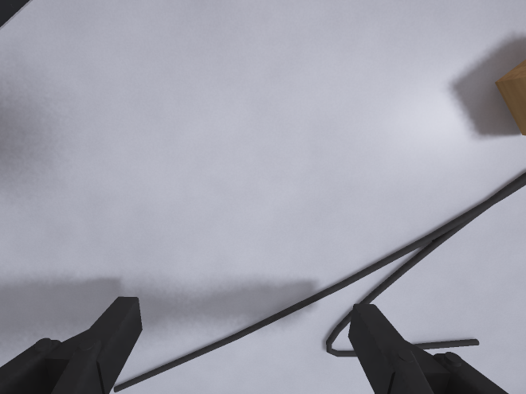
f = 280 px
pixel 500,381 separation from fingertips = 166 mm
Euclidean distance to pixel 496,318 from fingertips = 141 mm
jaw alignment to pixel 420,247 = Right: 87 mm and up: 24 mm
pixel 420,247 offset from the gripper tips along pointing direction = 25 mm
